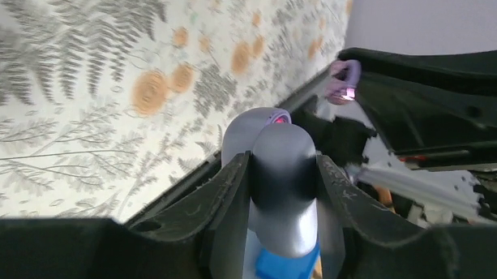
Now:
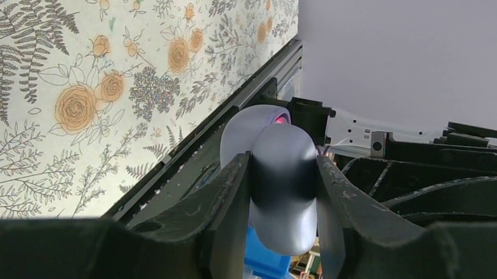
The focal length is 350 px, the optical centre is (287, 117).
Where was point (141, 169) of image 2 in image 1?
[189, 163]
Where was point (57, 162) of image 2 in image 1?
[124, 142]
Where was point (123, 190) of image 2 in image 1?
[171, 180]
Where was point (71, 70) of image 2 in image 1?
[153, 55]
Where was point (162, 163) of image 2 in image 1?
[206, 161]
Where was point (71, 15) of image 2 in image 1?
[162, 4]
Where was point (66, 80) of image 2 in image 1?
[147, 65]
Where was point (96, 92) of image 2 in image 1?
[168, 81]
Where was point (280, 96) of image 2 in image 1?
[318, 114]
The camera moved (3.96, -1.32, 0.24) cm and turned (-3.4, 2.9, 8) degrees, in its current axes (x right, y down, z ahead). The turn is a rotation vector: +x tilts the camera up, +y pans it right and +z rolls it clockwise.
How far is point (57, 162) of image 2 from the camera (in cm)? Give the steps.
Match in image 1: (124, 142)
Lens distortion: small
Corrected for the turn = (124, 142) rotated by (3.4, -2.9, -8) degrees = (107, 146)
Shift in x = 107 - 57 = 50 px
Pixels from centre = 107 - 287 = -180 px
Depth = (focal length * move right - pixels from centre * move ahead) / shift = (350 * 3.96 - (-180) * 0.24) / 50 = (1386 - (-43.2)) / 50 = 1429.2 / 50 = 28.6 cm
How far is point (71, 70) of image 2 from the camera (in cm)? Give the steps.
Match in image 1: (153, 55)
Lens distortion: small
Corrected for the turn = (153, 55) rotated by (3.4, -2.9, -8) degrees = (122, 53)
Shift in x = 122 - 71 = 51 px
Pixels from centre = 122 - 287 = -165 px
Depth = (focal length * move right - pixels from centre * move ahead) / shift = (350 * 3.96 - (-165) * 0.24) / 51 = (1386 - (-39.6)) / 51 = 1425.6 / 51 = 28.0 cm
